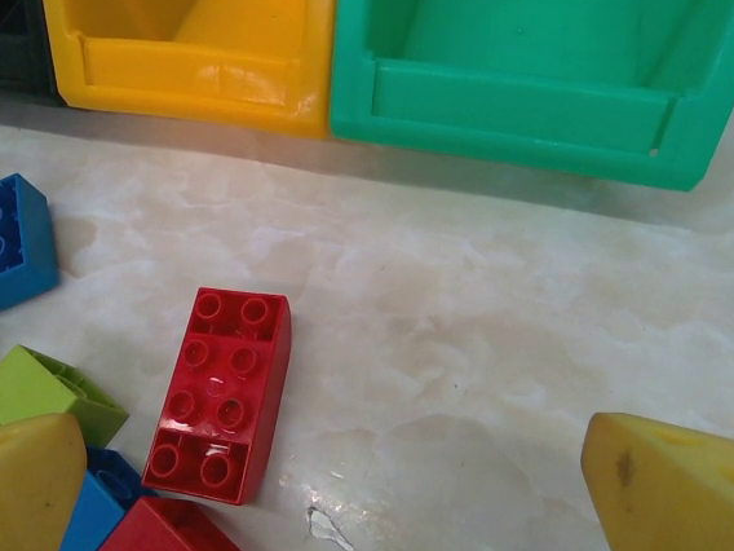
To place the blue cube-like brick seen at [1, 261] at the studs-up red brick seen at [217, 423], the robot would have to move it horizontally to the right in the image.
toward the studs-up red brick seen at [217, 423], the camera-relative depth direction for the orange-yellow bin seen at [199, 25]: closer
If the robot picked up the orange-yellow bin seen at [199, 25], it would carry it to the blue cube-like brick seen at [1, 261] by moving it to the left in the frame.
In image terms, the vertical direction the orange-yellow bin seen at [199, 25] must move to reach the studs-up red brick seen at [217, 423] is down.
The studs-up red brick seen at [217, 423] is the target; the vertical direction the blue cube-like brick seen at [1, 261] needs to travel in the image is down.
